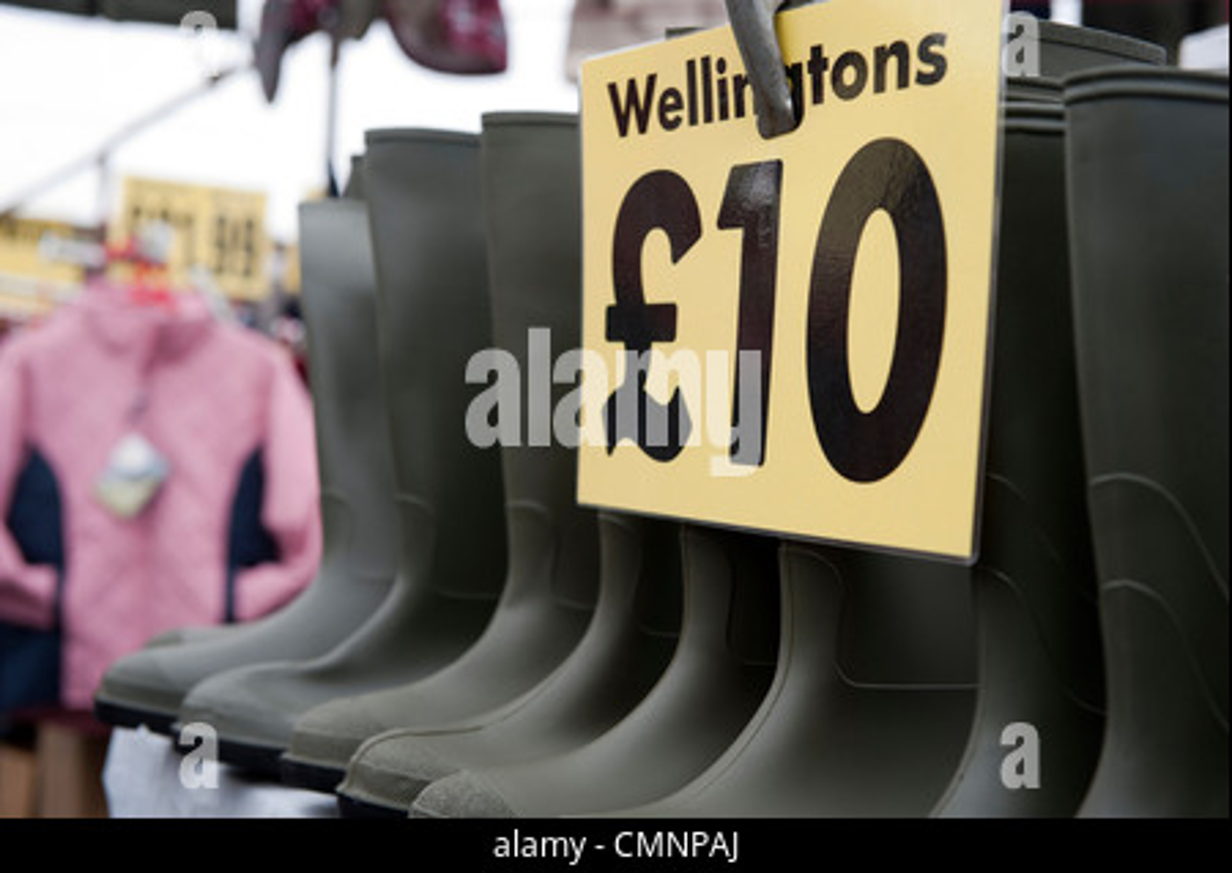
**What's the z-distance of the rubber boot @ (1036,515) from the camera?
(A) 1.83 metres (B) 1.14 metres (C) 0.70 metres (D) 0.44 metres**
B

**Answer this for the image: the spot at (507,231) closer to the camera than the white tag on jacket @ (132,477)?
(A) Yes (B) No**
A

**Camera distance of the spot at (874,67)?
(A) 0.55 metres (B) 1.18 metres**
B

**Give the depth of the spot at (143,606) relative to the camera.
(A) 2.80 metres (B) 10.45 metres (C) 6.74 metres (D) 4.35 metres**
A

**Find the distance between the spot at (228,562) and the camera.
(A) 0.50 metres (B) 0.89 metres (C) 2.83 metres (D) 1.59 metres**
C

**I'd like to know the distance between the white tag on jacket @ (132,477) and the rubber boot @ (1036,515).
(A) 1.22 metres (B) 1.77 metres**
B

